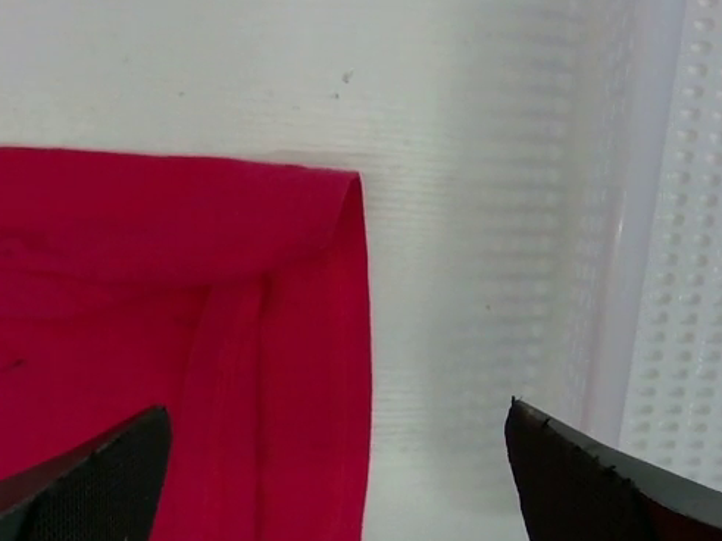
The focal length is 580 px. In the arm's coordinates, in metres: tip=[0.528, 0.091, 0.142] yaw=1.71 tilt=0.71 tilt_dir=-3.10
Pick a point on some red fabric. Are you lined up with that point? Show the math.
Red fabric: pixel (53, 293)
Where the gripper would land if it went straight down: (320, 329)
Gap right in the image ≈ -0.117 m
Gap up in the image ≈ 0.018 m
Image right, in the arm's axes = (cos(yaw), sin(yaw)) = (cos(1.71), sin(1.71)) = (-0.139, 0.990)
Image up, in the arm's axes = (-sin(yaw), cos(yaw)) = (-0.990, -0.139)
Move = gap right × image right + gap up × image up = -0.117 × (-0.139, 0.990) + 0.018 × (-0.990, -0.139) = (-0.002, -0.118) m
Goal = tip + move = (0.528, 0.091) + (-0.002, -0.118) = (0.526, -0.027) m
Distance to move = √((-0.002)² + (-0.118)²) = 0.118 m
Lined up (within 0.02 m)? 0.118 ≥ 0.02, so no
